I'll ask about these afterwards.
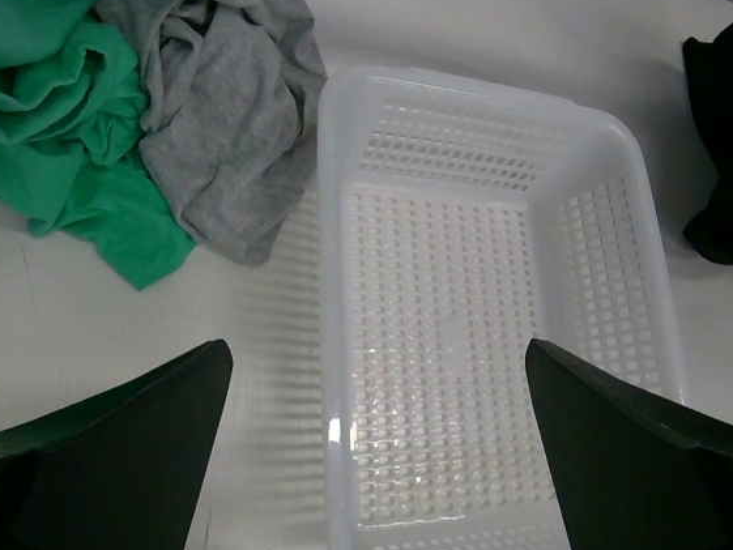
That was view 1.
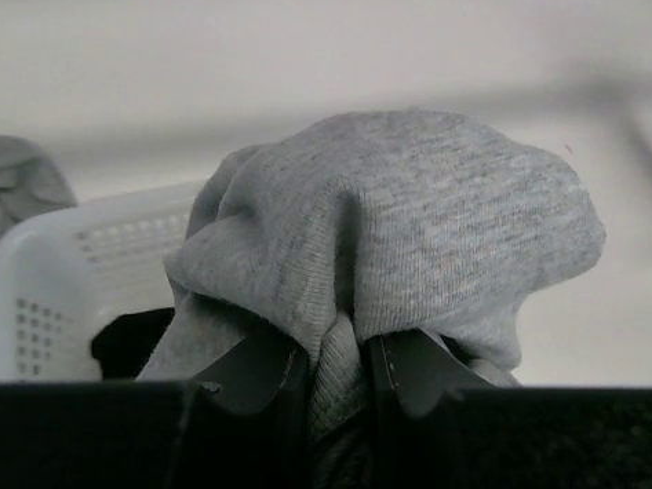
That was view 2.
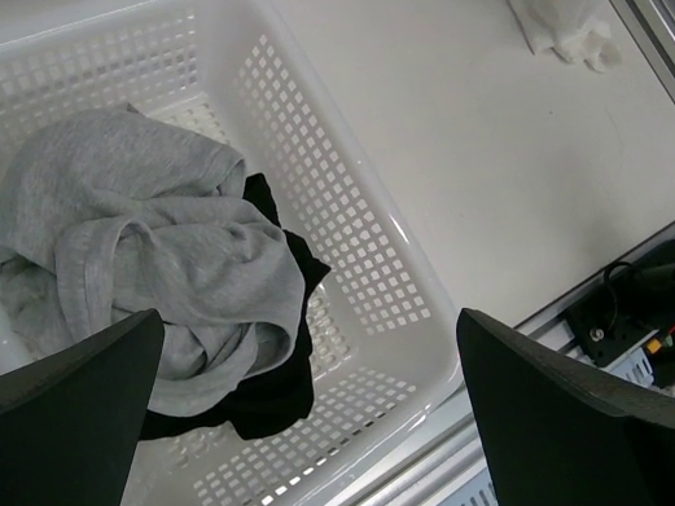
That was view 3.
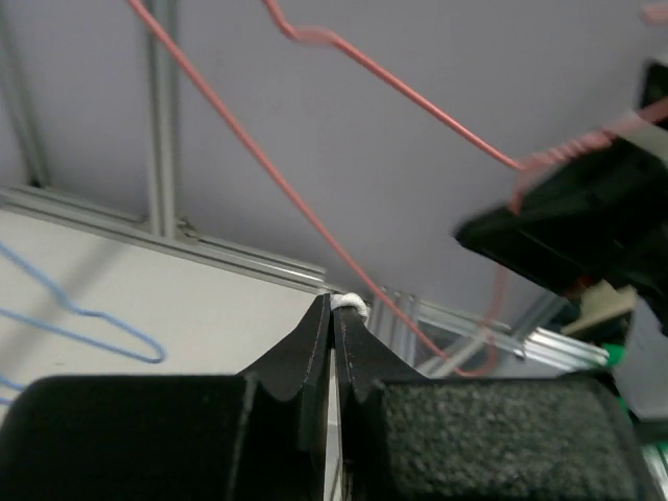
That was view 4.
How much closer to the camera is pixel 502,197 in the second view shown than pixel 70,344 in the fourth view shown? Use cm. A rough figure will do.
50
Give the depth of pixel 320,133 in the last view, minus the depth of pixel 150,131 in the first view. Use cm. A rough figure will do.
28
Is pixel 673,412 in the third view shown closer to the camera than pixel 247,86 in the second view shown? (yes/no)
yes
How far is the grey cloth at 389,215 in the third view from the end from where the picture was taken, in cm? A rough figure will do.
8
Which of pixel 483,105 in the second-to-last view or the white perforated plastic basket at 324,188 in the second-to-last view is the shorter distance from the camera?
white perforated plastic basket at 324,188 in the second-to-last view
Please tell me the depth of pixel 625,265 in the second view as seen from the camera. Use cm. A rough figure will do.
52
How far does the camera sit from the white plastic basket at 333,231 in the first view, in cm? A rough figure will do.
30
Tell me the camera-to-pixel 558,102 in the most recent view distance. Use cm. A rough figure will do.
54
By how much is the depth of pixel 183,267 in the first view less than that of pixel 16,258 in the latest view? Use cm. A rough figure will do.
30
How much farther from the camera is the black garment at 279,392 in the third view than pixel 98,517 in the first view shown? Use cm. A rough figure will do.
28
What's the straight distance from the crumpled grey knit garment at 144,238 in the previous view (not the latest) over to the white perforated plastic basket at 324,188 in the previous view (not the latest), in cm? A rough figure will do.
16
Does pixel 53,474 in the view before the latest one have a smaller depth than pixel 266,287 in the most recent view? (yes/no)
yes
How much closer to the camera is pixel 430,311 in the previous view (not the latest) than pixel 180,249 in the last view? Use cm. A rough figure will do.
38
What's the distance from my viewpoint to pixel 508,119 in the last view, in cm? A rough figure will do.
57
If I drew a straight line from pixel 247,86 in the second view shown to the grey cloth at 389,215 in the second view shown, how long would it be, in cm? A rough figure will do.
50
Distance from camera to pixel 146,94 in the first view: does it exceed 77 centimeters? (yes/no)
no
